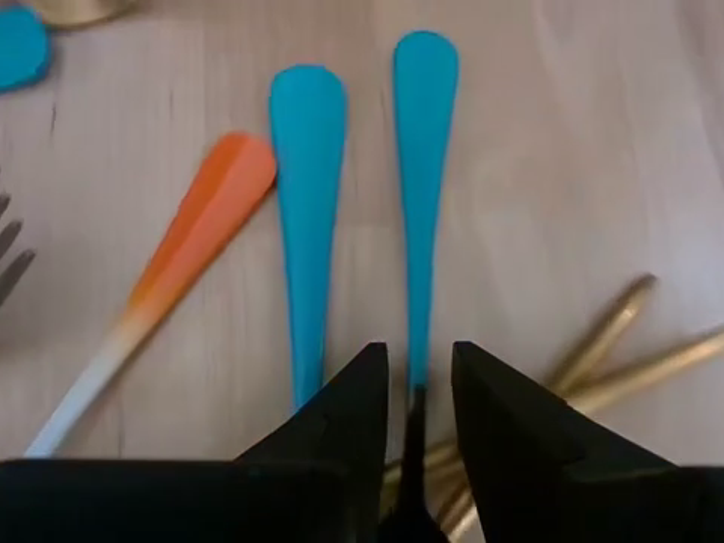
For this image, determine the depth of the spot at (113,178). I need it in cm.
11.8 centimeters
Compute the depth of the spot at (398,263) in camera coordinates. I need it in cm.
11.9 centimeters
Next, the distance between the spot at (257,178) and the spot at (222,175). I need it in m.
0.008 meters
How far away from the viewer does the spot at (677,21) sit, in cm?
14.4 centimeters
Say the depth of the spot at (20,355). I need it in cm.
10.6 centimeters
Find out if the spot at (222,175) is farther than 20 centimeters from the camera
No
